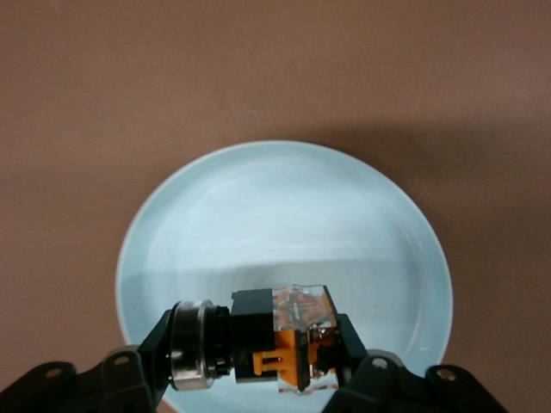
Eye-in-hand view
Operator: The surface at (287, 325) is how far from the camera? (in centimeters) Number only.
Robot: 12.2
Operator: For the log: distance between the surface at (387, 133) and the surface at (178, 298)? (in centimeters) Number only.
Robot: 15.3
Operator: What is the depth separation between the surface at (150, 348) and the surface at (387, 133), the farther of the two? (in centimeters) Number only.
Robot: 5.5
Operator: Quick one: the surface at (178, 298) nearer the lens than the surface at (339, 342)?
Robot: no
